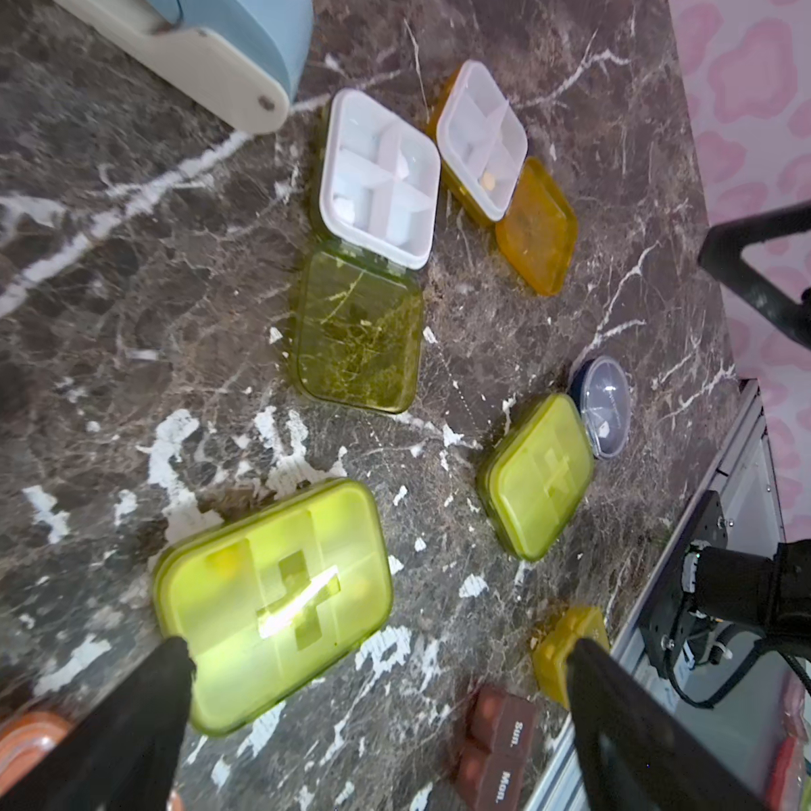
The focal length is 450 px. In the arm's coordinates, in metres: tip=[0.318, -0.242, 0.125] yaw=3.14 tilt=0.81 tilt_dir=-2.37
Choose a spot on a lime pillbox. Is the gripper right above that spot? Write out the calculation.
Lime pillbox: at (279, 595)
Going straight down, the gripper lands at: (225, 560)
Gap right in the image ≈ 0.021 m
Gap up in the image ≈ -0.015 m
Image right, in the arm's axes = (cos(yaw), sin(yaw)) = (cos(3.14), sin(3.14)) = (-1.000, 0.002)
Image up, in the arm's axes = (-sin(yaw), cos(yaw)) = (-0.002, -1.000)
Move = gap right × image right + gap up × image up = 0.021 × (-1.000, 0.002) + (-0.015) × (-0.002, -1.000) = (-0.021, 0.015) m
Goal = tip + move = (0.318, -0.242) + (-0.021, 0.015) = (0.297, -0.227) m
Distance to move = √((-0.021)² + 0.015²) = 0.026 m
Lined up (within 0.02 m)? 0.026 ≥ 0.02, so no
